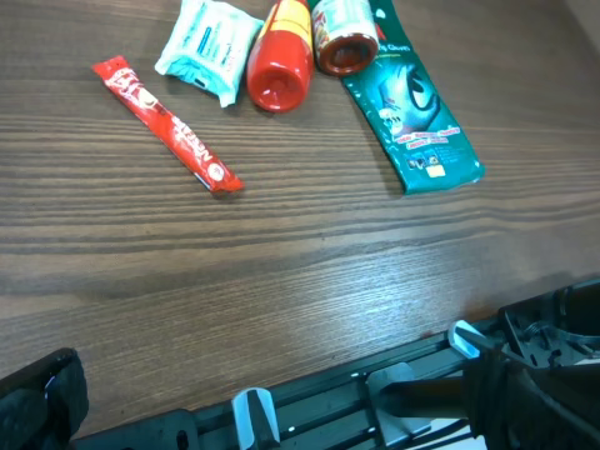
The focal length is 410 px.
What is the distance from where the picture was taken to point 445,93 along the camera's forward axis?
21.38 inches

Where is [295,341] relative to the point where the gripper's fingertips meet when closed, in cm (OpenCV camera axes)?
(0.2, 5.8, 22.3)

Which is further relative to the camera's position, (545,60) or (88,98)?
(545,60)

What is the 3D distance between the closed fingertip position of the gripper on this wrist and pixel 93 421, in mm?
209

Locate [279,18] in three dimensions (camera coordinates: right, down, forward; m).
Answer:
(-0.020, -0.197, 0.385)

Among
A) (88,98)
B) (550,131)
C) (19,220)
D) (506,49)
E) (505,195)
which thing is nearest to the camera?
(19,220)

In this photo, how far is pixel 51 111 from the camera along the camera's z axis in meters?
0.304

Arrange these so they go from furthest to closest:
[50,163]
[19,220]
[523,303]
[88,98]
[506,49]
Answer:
[506,49], [523,303], [88,98], [50,163], [19,220]

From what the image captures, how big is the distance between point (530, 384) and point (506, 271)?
0.420m

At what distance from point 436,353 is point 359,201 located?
0.154m

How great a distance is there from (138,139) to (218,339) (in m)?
0.174

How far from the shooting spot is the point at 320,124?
42.3cm

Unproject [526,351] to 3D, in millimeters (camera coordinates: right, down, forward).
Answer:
(206, 116, 377)

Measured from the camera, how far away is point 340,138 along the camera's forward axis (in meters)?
0.427

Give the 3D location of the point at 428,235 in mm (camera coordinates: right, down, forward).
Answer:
(131, 11, 424)

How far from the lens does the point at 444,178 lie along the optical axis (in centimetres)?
44.6

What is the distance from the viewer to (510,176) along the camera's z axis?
52.9 centimetres

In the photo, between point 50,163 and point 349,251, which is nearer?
point 50,163

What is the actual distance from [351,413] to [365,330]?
72 mm

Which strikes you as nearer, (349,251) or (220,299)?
(220,299)

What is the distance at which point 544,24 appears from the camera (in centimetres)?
77.0

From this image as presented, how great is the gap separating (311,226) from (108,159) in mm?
178

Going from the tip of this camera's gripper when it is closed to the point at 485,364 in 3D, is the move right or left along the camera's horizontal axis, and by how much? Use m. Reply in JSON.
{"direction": "right", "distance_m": 0.047}

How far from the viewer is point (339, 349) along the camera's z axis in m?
0.331

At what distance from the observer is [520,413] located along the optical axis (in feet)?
0.260

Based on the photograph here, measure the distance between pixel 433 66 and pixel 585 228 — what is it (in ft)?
0.974

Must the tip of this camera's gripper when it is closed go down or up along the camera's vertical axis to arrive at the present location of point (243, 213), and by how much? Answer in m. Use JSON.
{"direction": "up", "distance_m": 0.044}
